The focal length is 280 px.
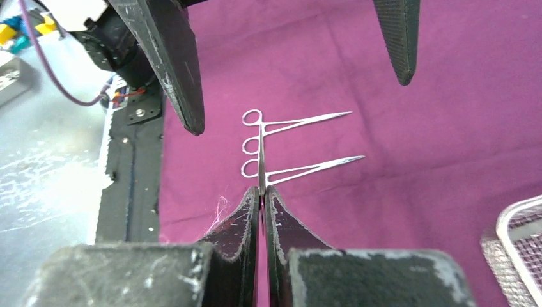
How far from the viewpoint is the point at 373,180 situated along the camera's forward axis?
0.33m

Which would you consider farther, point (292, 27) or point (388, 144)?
point (292, 27)

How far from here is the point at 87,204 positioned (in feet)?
1.41

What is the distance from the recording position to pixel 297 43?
18.08 inches

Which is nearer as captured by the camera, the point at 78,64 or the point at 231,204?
the point at 231,204

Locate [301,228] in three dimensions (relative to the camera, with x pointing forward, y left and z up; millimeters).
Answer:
(91, -10, -24)

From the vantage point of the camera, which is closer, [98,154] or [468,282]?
[468,282]

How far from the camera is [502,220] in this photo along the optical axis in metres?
0.22

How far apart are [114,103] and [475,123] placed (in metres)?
0.58

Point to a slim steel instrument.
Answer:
(262, 162)

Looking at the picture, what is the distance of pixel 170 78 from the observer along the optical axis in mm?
110

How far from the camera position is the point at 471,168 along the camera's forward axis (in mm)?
306

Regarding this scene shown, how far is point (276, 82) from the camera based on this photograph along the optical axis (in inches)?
17.17

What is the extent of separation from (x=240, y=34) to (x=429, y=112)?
0.35 meters

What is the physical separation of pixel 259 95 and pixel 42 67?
57.6 cm

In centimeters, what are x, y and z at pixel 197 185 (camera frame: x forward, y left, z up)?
(39.4, 10.6, -4.3)

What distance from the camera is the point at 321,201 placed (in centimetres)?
33.6

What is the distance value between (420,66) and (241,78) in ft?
0.88
